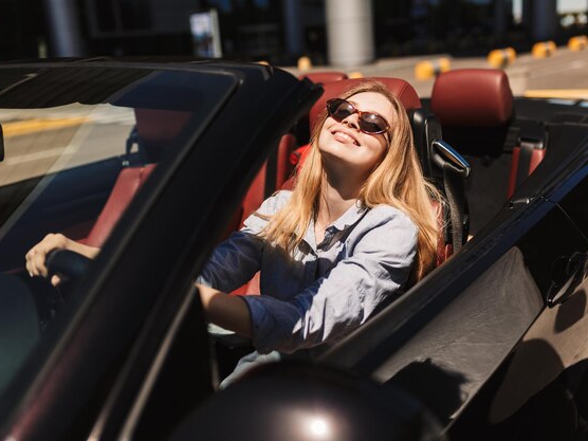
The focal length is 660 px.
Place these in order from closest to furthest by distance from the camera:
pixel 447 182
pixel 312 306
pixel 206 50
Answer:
pixel 312 306
pixel 447 182
pixel 206 50

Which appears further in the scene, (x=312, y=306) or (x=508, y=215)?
(x=508, y=215)

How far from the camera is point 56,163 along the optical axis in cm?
175

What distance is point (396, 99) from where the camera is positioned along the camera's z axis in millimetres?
1974

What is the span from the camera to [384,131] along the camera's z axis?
1.87 m

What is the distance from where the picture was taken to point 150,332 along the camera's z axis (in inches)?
39.9

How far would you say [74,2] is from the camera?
23684 mm

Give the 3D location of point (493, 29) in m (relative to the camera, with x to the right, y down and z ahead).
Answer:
(12.39, -11.90, 40.77)

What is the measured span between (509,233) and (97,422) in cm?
119

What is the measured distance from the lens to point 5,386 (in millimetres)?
1001

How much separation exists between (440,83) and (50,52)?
25.2m

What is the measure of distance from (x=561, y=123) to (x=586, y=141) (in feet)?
1.33

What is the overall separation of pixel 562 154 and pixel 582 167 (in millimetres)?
180

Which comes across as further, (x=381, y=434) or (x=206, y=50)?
(x=206, y=50)

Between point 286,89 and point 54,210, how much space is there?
0.63 m

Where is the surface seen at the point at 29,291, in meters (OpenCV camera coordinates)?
(-0.51, 0.14, 1.27)

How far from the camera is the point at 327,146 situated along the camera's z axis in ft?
6.10

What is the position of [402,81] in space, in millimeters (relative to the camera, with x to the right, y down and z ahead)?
(427, -545, 2585)

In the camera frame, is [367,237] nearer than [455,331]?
No

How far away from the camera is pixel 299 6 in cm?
3030

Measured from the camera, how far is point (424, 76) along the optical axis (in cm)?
1701

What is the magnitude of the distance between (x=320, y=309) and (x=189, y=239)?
1.66ft

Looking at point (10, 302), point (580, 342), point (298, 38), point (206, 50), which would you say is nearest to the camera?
point (10, 302)
